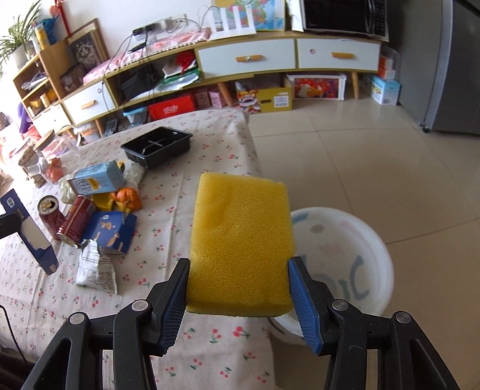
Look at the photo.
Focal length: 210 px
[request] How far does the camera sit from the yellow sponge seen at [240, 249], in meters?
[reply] Around 0.113 m.
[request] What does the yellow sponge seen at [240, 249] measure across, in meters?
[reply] Just about 0.061 m.
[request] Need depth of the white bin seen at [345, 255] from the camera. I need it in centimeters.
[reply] 28.3 cm from the camera.
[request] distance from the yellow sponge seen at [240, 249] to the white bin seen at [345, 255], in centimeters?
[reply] My estimate is 24.3 cm.
